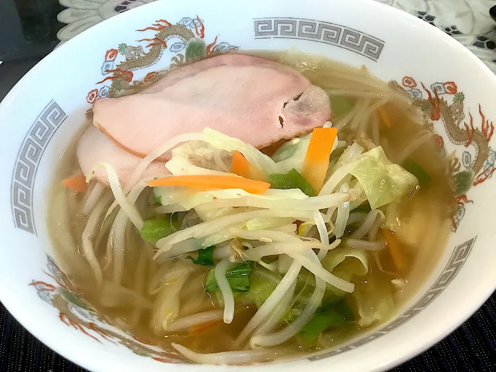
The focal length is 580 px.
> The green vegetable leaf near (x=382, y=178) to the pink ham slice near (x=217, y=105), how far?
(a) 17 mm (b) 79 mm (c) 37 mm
b
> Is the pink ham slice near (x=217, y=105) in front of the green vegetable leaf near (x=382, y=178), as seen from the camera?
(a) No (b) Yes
a
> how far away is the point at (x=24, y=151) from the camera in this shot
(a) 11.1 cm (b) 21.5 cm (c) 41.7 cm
b
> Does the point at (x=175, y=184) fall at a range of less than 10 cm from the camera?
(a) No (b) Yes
a
